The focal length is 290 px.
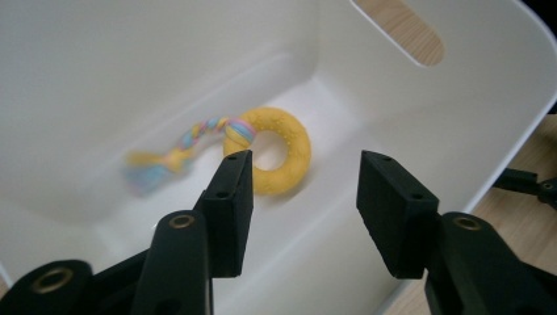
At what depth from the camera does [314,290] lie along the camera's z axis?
0.223 metres

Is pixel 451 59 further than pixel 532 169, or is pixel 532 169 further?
pixel 532 169

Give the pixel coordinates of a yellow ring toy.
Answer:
(272, 150)

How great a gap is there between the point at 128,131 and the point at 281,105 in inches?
5.21

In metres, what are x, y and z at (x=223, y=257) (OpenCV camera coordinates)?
(-0.015, 0.028, 0.079)

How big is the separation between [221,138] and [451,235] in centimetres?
20.7

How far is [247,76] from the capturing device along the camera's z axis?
10.40 inches

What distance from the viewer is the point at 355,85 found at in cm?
25.3

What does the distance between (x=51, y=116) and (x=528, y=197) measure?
395 millimetres

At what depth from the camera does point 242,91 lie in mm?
262

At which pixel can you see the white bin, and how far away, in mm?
(133, 67), 187 mm

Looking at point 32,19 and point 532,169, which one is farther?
point 532,169

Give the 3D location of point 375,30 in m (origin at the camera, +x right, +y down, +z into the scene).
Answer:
(0.069, -0.091, 0.204)

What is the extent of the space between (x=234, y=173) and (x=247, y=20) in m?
0.177

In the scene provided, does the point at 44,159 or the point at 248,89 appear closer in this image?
the point at 44,159

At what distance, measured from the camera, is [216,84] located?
253mm

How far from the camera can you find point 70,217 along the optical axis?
20.5 centimetres

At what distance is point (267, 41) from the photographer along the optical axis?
0.256 m

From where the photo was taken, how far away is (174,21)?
7.14 inches
